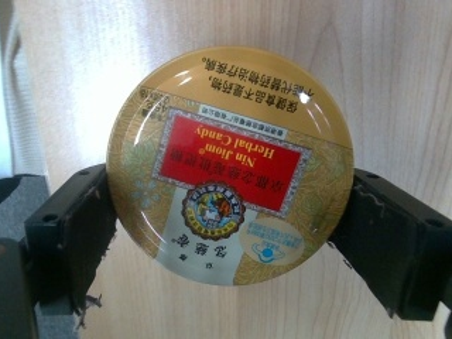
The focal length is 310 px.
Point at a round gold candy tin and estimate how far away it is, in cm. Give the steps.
Pixel: (230, 153)
Opposite edges: (108, 165), (352, 165)
Apparent span = 352 - 108 = 244 px
Real span ≈ 6.7 cm
Depth = focal length · real span / apparent span = 310 · 6.7 / 244 = 8.5 cm
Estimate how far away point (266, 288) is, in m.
0.158
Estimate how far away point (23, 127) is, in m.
0.188
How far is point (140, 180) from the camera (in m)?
0.086
